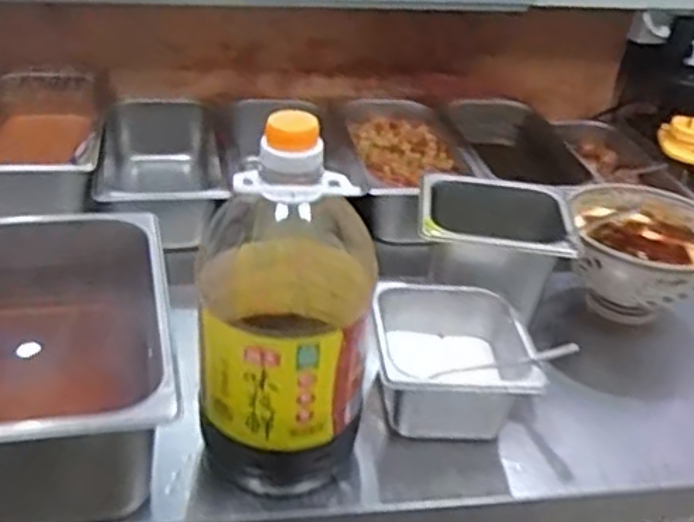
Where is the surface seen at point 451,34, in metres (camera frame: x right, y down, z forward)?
(0.163, -0.356, 1.322)

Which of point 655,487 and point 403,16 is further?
point 403,16

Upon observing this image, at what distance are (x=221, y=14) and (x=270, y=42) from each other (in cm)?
9.1

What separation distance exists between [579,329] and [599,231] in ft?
0.446

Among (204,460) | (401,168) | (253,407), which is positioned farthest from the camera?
(401,168)

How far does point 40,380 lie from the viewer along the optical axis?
0.750 metres

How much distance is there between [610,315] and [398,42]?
56.0cm

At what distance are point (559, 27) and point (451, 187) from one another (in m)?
0.488

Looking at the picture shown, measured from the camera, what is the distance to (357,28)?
50.81 inches

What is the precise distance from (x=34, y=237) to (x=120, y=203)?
23.7 cm

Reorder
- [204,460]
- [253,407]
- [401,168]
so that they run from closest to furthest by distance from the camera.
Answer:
1. [253,407]
2. [204,460]
3. [401,168]

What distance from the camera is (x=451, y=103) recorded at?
1341mm

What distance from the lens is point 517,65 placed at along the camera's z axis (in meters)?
1.379

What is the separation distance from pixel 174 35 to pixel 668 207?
29.57 inches

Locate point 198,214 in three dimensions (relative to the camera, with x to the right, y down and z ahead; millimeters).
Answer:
(-199, -62, 1079)

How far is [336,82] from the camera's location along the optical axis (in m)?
1.357

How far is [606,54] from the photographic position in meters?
1.393

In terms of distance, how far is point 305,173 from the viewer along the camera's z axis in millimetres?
642

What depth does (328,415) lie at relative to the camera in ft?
2.315

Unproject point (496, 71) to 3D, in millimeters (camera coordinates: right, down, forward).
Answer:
(244, -312, 1383)

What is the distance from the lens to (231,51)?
51.47 inches

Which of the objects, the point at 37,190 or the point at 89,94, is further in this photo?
the point at 89,94

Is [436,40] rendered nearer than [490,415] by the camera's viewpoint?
No
